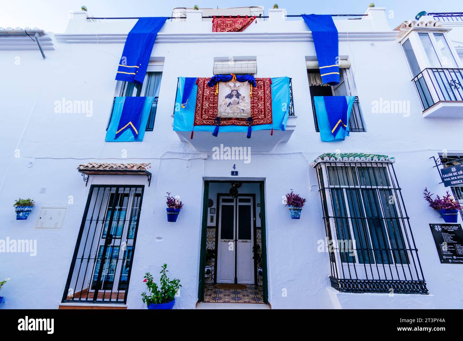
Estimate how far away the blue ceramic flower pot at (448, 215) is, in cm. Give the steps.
Endpoints: (438, 211), (458, 211)
Physical size ≈ 38.1 cm
Size in pixels = 458 − 438 = 20 px
Focal length ≈ 200 px
Distance = focal length × physical size / size in pixels = 200 × 38.1 / 20 = 381.0 cm
